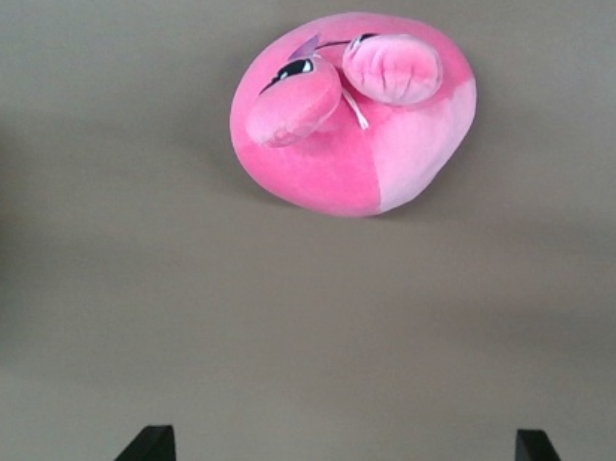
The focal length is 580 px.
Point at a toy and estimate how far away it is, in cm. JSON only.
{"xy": [354, 108], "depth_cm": 34.5}
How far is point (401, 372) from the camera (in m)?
0.576
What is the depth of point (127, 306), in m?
0.549
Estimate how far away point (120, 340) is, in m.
0.559
